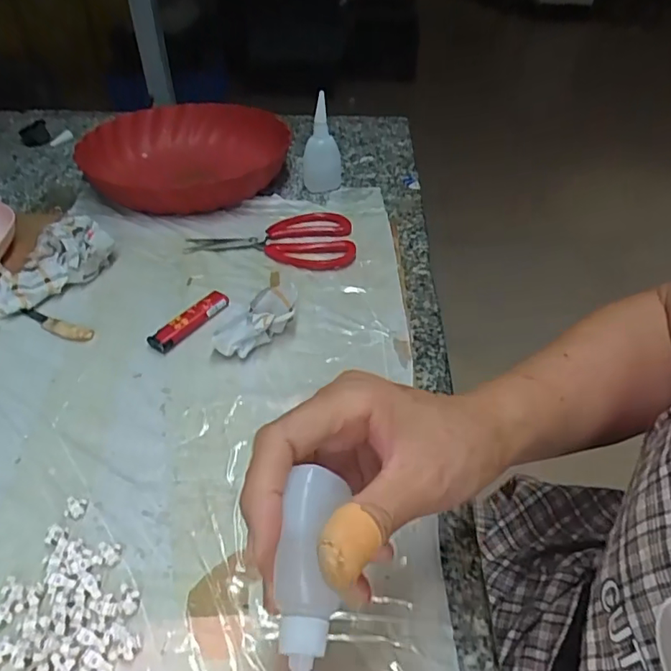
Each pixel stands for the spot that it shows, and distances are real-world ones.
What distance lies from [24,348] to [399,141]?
57.8cm

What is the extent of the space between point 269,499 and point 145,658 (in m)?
0.143

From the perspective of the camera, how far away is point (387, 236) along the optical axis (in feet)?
1.851

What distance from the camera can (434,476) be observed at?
0.211 metres

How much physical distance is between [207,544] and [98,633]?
6.7 cm

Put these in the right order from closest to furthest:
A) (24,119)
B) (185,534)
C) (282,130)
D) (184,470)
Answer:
(185,534) < (184,470) < (282,130) < (24,119)

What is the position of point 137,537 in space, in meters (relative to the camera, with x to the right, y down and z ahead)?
(-0.116, 0.118, 0.311)

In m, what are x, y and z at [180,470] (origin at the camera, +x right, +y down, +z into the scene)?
(-0.101, 0.088, 0.347)

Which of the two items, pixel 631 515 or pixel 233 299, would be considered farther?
pixel 233 299

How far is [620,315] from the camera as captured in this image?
0.359m

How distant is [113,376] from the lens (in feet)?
1.341

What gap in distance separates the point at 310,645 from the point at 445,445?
90mm

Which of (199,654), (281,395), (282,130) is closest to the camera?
(199,654)

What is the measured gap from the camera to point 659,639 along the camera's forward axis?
20.4 centimetres

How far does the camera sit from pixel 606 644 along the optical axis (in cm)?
22.7

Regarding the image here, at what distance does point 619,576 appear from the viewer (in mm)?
231

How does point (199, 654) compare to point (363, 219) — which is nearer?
point (199, 654)

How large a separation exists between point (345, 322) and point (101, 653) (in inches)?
11.02

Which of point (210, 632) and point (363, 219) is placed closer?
point (210, 632)

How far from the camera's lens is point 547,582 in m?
0.369

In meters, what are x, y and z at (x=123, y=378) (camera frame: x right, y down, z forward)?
(-0.162, 0.033, 0.406)

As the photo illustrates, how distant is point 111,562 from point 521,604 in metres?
0.270

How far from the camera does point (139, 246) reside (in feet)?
1.784
